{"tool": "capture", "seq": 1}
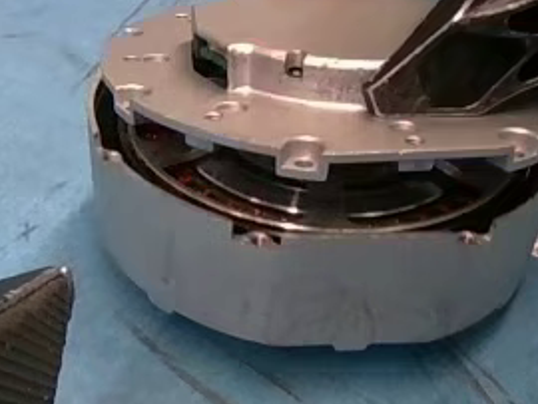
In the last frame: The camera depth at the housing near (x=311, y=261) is 0.123 metres.
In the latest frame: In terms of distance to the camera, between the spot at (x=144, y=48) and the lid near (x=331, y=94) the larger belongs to the spot at (x=144, y=48).
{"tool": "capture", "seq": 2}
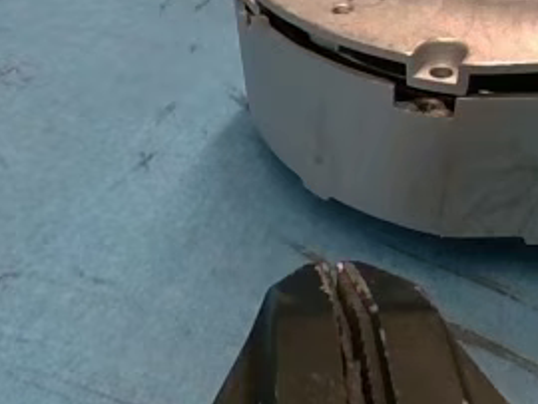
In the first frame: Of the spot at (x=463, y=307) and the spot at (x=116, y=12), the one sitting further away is the spot at (x=116, y=12).
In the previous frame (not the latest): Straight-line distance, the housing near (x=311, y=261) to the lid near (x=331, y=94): 0.027 metres.
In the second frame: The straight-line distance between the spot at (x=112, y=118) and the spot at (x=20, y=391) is 0.067 metres.
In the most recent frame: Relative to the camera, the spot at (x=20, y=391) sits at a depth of 0.109 metres.
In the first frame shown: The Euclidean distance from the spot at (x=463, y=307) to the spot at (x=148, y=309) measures 0.060 metres.
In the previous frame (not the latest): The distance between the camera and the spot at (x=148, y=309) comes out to 0.152 metres.
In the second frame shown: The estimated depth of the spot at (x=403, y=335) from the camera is 0.081 metres.
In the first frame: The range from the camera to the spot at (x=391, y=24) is 0.144 metres.
